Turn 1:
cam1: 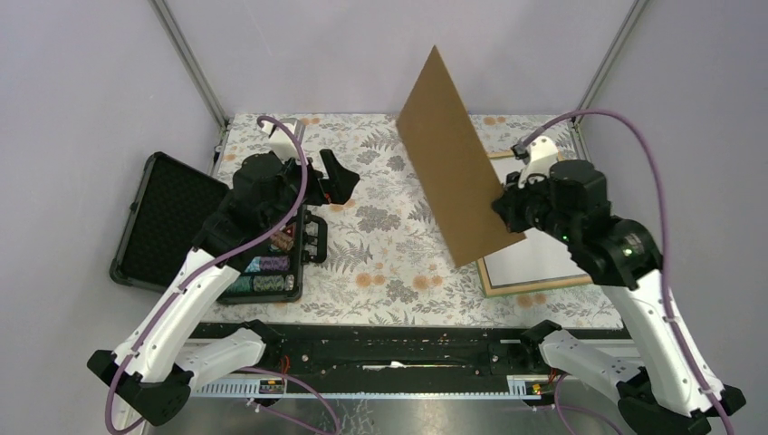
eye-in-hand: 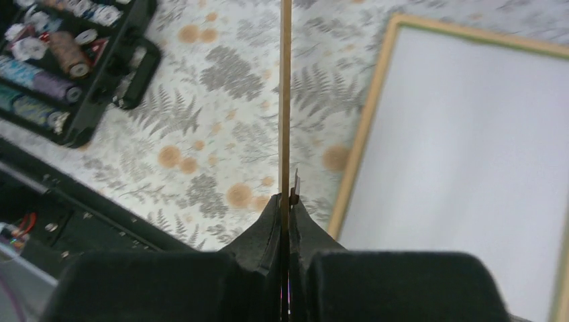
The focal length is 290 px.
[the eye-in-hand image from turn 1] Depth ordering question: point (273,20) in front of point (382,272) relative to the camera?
No
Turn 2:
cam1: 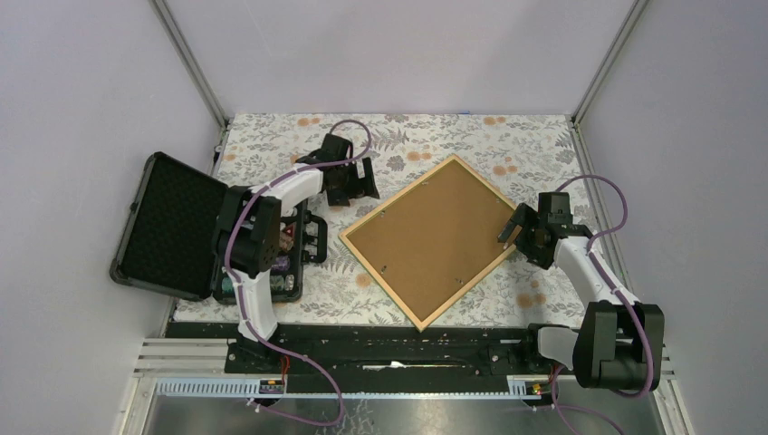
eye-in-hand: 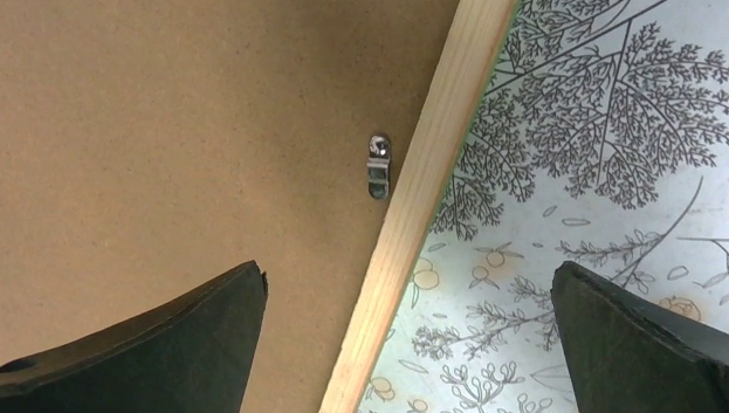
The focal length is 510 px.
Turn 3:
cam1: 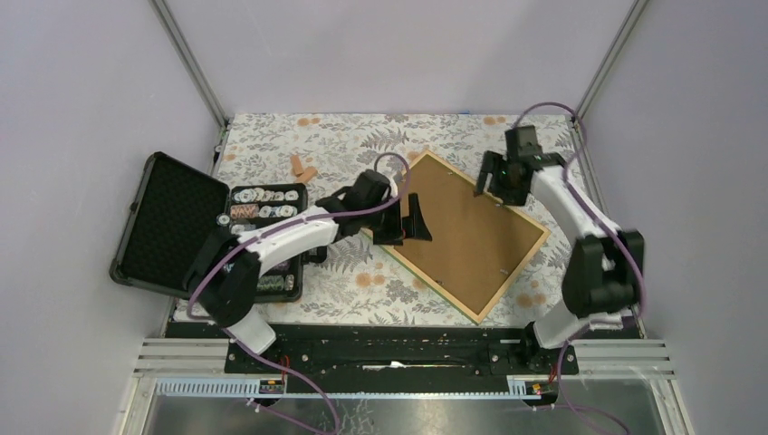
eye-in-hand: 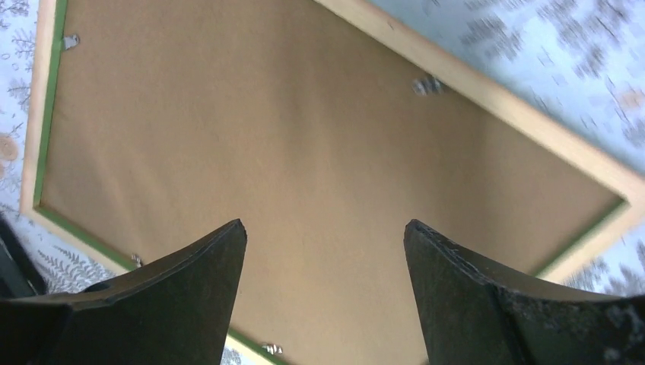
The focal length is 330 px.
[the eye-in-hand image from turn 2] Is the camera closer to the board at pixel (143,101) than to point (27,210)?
Yes
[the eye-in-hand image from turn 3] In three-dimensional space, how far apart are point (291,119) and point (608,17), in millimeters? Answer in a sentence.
The direct distance between point (291,119) and point (608,17) works out to 200 millimeters.
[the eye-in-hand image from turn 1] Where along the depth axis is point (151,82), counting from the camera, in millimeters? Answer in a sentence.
Point (151,82) has a depth from the camera of 540 millimeters.
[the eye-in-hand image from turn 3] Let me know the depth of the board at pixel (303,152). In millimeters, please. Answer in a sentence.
The camera is separated from the board at pixel (303,152) by 250 millimeters.
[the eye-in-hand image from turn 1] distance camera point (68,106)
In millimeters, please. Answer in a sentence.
The depth of point (68,106) is 494 millimeters.
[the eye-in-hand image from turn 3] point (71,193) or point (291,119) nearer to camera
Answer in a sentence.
Out of point (71,193) and point (291,119), closest to the camera is point (291,119).
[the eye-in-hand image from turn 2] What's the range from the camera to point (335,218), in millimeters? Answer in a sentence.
Seen from the camera, point (335,218) lies at a depth of 194 millimeters.
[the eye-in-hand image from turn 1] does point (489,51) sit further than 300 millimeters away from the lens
Yes
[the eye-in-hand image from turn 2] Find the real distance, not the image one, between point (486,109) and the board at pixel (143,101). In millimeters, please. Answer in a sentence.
As the crow flies, point (486,109) to the board at pixel (143,101) is 131 millimeters.
